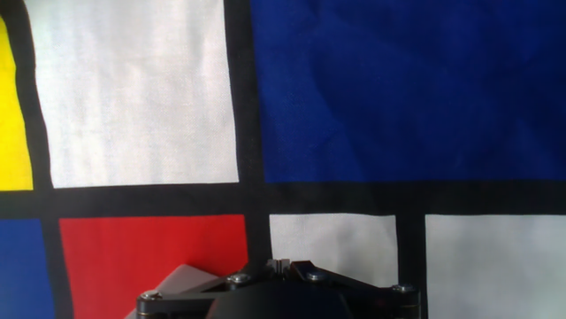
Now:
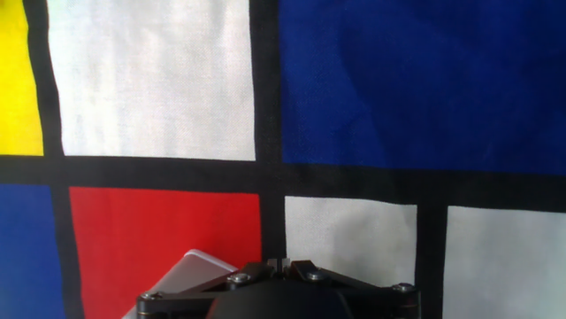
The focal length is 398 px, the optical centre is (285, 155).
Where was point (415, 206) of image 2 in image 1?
[393, 217]
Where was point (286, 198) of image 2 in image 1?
[271, 216]
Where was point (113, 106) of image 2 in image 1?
[100, 138]
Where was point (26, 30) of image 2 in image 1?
[13, 70]
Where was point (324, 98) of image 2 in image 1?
[300, 119]
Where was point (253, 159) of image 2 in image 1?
[236, 180]
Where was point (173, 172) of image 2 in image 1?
[160, 198]
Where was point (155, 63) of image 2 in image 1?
[138, 94]
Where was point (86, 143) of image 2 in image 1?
[74, 176]
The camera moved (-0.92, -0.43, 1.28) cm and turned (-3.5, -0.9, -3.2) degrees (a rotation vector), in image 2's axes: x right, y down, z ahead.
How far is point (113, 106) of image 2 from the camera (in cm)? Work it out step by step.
In image 1: (100, 138)
Lens distortion: small
Without the rotation = (100, 138) rotated by (3.5, 0.9, 3.2) degrees = (109, 104)
Shift in x = 109 - 113 = -4 px, too small to triangulate
Depth ≈ 31.6 cm
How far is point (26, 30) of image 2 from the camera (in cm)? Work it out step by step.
In image 1: (13, 70)
Lens distortion: small
Without the rotation = (13, 70) rotated by (3.5, 0.9, 3.2) degrees = (24, 30)
Shift in x = 24 - 26 = -2 px, too small to triangulate
Depth ≈ 32.0 cm
